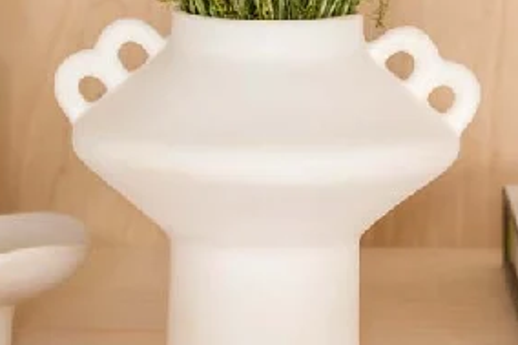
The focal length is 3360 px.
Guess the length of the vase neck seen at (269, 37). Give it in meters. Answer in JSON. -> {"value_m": 0.095}
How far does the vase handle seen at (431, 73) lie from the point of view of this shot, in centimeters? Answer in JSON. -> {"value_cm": 173.1}
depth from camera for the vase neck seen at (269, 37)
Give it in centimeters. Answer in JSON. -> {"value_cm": 165.6}
